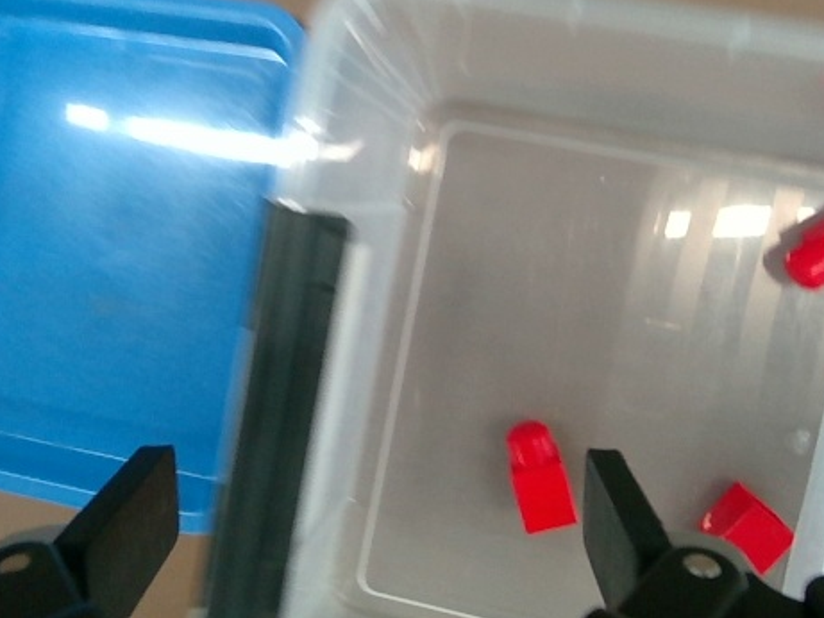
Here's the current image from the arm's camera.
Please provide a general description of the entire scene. The photo looks down on a blue plastic tray or bin at the left and a translucent plastic bin at the right, with a long dark strip between them. A few small red objects lie in the translucent bin, and light reflects off both containers. Two black gripper fingers extend into view from the bottom edge.
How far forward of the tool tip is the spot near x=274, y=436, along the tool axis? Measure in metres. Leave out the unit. 0.106
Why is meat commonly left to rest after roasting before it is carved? Resting allows the juices to settle within the meat, so that less liquid is lost when it is carved.
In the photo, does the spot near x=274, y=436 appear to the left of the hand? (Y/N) Y
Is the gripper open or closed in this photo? The gripper is open, with its two fingers spread well apart.
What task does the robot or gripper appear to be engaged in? Picking or sorting small objects between bins
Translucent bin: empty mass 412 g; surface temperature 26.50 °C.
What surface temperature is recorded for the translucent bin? 26.50 °C
